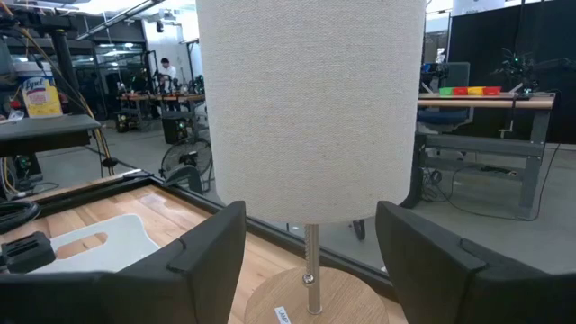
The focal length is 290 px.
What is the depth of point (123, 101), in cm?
467.2
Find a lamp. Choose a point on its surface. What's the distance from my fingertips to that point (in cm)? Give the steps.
Where the fingertips would meet: at (315, 212), depth ≈ 10.9 cm
Lamp: at (310, 61), depth ≈ 17.1 cm
Ahead = object depth - fingertip depth = 17.1 - 10.9 = 6.2 cm
Right of the fingertips ≈ 0.3 cm
Down from the fingertips ≈ -7.8 cm
Distance = sqrt(ahead^2 + right^2 + down^2) = sqrt(6.2^2 + 0.3^2 + (-7.8)^2) = 10.0 cm
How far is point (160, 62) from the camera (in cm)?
478.9
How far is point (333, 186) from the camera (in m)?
0.189
